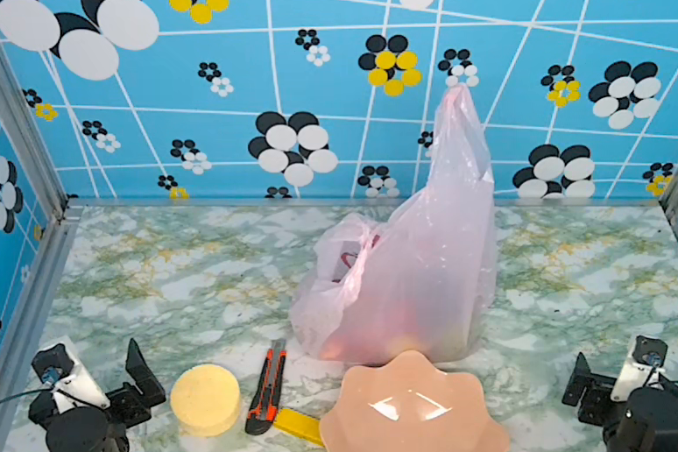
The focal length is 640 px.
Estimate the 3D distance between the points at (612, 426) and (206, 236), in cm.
73.1
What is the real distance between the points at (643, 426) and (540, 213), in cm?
58.5
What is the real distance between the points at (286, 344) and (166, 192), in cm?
43.3
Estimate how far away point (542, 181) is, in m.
1.240
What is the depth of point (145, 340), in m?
1.041
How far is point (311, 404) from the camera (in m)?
0.970
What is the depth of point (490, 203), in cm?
86.5
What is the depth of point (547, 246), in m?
1.164
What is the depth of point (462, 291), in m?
0.940
